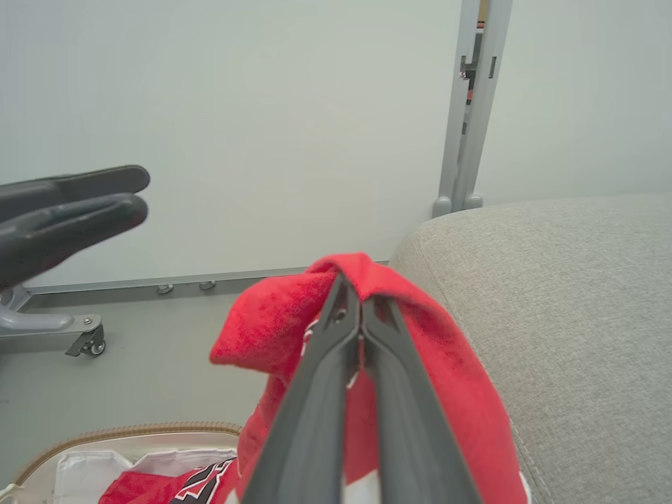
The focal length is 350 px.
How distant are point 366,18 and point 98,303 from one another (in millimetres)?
867

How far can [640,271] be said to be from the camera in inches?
11.69

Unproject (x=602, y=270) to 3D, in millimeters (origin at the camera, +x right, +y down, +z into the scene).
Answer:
(247, 17, 306)

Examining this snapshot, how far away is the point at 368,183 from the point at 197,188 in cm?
33.8

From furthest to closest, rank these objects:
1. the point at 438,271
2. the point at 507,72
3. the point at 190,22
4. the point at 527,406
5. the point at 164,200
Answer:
the point at 164,200 > the point at 507,72 > the point at 190,22 > the point at 438,271 > the point at 527,406

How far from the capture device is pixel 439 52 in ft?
1.881

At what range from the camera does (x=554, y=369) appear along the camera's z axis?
242mm

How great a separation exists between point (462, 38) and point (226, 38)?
0.388 metres

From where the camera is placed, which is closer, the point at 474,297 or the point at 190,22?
the point at 474,297

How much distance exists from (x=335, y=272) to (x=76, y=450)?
501 millimetres

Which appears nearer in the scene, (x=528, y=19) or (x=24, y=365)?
(x=528, y=19)

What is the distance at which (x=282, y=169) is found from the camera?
66.9cm

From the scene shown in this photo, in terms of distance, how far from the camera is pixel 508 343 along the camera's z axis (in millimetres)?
272

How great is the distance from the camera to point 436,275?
1.204 ft

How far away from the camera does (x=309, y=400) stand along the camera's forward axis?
0.211 feet

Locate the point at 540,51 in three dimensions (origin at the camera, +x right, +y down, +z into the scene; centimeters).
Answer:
(35.7, -35.0, 57.3)

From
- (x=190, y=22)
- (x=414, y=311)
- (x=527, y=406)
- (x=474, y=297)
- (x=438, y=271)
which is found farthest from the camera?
(x=190, y=22)

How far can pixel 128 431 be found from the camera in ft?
1.389

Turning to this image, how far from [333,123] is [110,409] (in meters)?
0.651

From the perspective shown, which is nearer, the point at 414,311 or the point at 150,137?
the point at 414,311

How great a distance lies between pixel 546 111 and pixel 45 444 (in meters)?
1.066

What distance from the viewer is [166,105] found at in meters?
0.592

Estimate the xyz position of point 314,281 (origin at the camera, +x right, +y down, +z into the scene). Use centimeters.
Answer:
(-0.7, 1.0, 11.0)
